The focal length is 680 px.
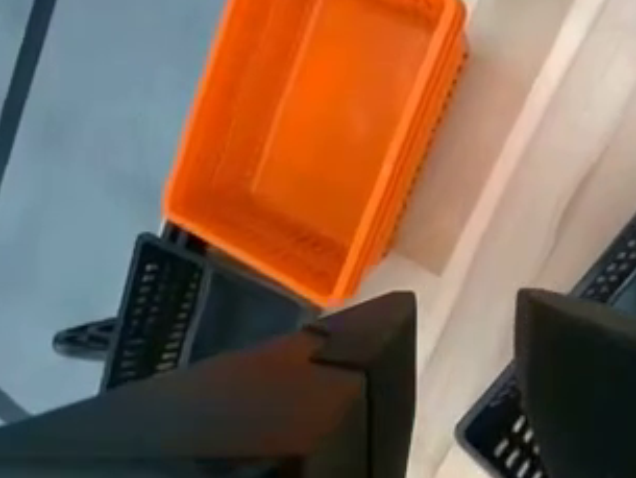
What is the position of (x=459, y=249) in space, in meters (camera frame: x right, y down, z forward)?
(0.075, 0.005, 0.348)

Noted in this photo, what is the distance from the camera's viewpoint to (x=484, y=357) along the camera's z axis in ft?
1.13

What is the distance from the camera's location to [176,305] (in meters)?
0.42

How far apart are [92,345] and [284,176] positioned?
16.1cm

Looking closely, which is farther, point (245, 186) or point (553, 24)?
point (245, 186)

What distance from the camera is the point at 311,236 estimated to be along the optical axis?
37.3cm

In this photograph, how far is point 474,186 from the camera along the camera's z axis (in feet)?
1.12

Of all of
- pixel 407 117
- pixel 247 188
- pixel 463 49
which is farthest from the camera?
pixel 247 188

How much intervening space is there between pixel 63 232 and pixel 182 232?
47.35 inches

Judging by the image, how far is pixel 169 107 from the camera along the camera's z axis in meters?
1.35

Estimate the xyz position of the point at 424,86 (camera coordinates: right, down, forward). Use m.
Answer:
(0.045, -0.064, 0.279)

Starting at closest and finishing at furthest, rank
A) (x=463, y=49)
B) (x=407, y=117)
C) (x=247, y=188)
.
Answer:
1. (x=407, y=117)
2. (x=463, y=49)
3. (x=247, y=188)

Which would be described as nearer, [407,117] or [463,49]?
[407,117]

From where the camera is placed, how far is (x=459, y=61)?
0.32 meters

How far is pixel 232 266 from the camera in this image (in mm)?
396

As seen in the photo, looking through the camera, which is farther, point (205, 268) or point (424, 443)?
point (205, 268)

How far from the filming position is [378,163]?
363mm

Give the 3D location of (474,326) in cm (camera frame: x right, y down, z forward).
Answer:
(8.2, 4.5, 34.6)

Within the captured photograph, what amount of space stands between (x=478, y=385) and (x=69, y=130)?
132.9 centimetres

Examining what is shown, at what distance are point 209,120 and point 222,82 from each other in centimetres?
2.0

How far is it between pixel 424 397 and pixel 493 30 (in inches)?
7.72

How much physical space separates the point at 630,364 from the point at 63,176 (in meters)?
1.56

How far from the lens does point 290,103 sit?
15.23 inches
